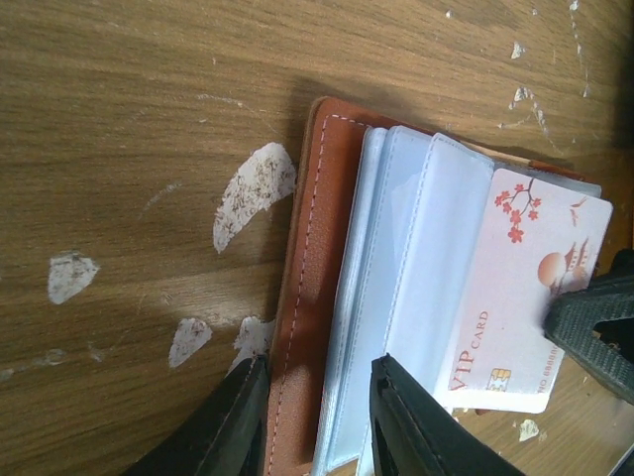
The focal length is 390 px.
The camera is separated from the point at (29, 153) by 0.062 m.
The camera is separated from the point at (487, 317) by 0.133 m.
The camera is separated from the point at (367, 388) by 0.103 m.
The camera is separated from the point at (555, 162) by 0.171 m.
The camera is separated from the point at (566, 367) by 0.234 m.
